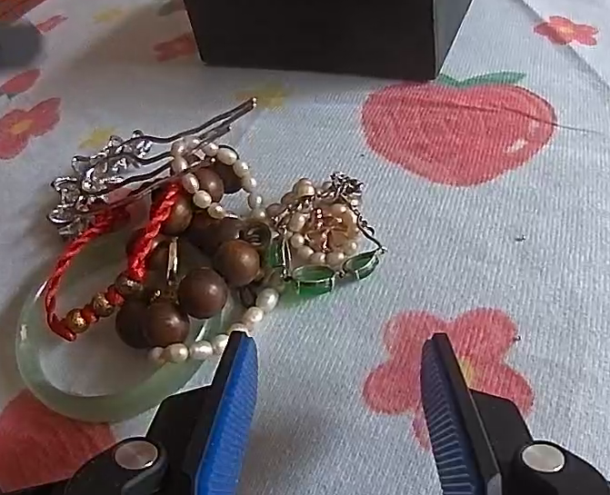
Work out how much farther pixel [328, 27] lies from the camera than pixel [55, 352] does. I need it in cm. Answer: 6.8 cm
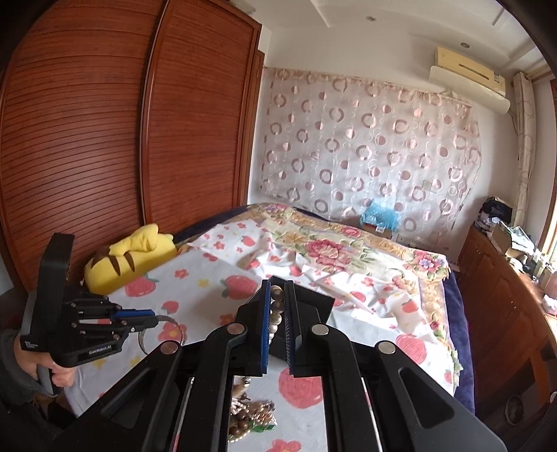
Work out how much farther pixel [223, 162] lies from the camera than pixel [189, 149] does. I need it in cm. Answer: 27.3 cm
